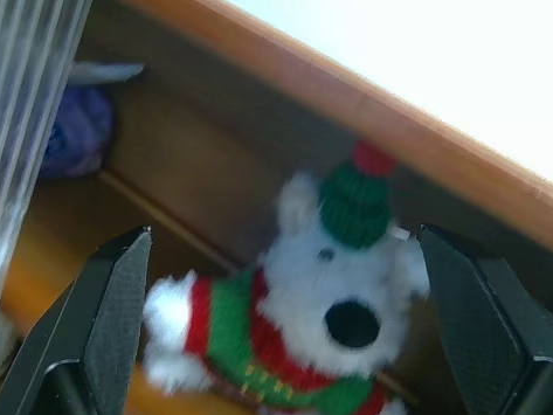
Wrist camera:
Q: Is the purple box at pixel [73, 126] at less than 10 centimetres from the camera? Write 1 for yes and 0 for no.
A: 0
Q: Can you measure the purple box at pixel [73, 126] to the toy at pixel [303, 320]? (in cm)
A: 23.2 centimetres
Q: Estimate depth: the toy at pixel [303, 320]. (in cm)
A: 19.0 centimetres
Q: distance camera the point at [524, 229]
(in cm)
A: 11.3 centimetres
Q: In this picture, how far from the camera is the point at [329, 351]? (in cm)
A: 18.6 centimetres
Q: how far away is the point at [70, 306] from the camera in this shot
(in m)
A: 0.075 metres
